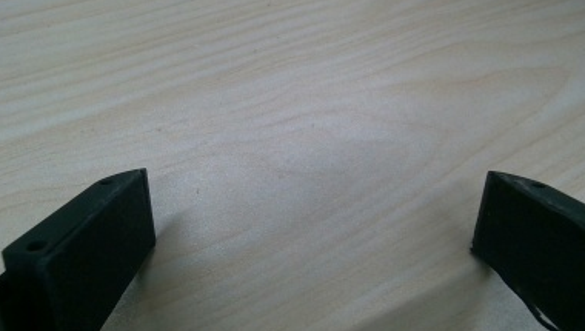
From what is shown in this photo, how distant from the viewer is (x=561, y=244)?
0.064 meters

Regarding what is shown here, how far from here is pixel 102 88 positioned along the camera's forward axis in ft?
0.398

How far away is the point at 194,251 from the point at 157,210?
0.018m

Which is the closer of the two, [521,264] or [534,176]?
[521,264]

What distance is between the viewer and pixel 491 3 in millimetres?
144

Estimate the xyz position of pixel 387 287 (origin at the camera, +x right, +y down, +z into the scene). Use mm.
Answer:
(26, 33, 92)

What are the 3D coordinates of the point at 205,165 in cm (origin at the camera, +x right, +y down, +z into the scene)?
(-2.8, 0.0, 10.8)

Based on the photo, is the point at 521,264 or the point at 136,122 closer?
the point at 521,264

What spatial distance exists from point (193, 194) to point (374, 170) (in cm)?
5.8

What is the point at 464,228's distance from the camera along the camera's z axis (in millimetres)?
100

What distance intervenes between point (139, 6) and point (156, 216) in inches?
3.79

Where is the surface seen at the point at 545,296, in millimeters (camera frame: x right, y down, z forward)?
(51, 26, 68)

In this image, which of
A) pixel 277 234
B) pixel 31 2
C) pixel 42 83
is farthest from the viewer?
pixel 31 2

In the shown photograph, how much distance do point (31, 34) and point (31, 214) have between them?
8.1 centimetres

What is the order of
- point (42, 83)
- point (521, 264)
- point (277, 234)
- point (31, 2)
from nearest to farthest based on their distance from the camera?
point (521, 264)
point (277, 234)
point (42, 83)
point (31, 2)

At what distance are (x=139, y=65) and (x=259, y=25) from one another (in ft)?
0.164

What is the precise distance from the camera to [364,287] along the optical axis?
9.2 cm

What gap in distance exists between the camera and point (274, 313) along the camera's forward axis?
0.290ft

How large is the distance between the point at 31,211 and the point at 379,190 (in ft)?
0.354

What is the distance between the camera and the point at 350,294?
0.091 metres

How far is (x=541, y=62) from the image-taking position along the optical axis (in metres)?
0.129

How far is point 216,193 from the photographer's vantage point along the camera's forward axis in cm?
10.4

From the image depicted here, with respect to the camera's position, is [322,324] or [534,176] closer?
[322,324]
